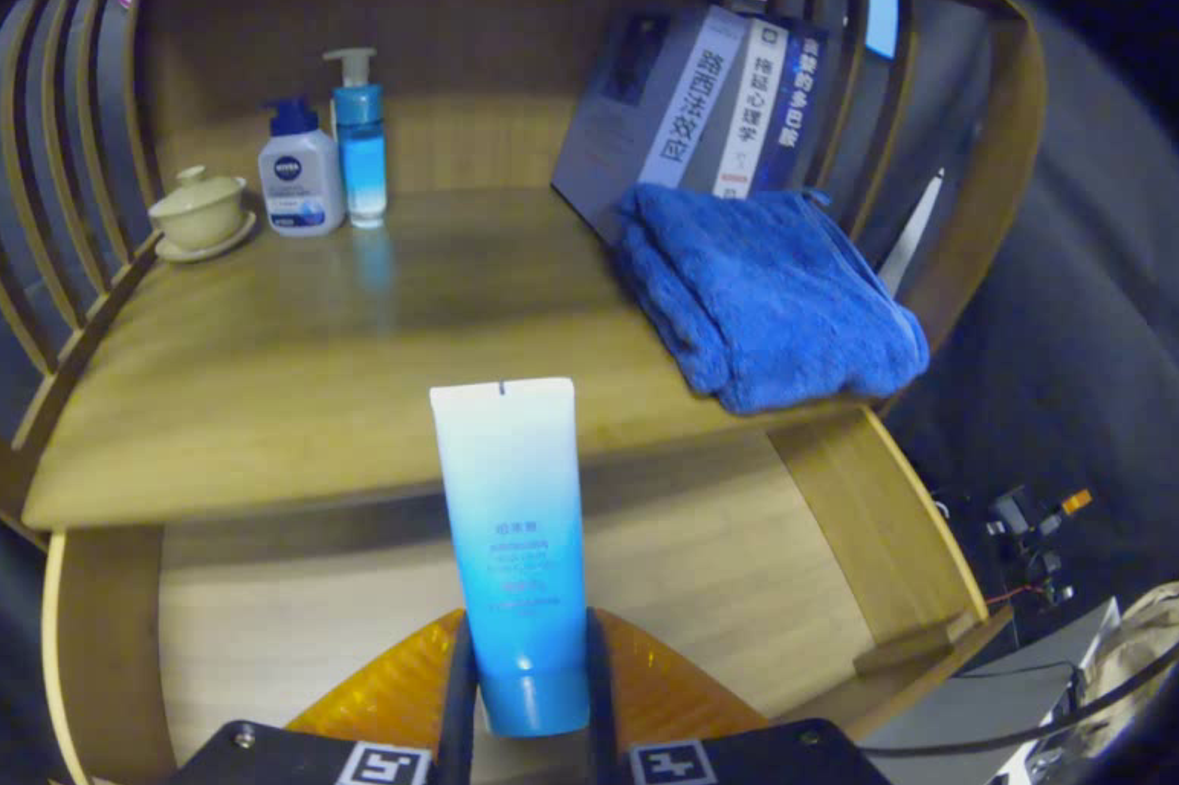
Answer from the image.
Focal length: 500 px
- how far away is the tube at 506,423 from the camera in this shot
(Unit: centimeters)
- Roughly 12.4cm.
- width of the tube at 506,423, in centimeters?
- Roughly 3.3cm.
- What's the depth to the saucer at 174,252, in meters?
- Roughly 0.314m.
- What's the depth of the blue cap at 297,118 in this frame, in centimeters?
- Roughly 27.5cm.
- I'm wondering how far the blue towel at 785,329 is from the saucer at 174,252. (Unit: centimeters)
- Roughly 45.4cm.
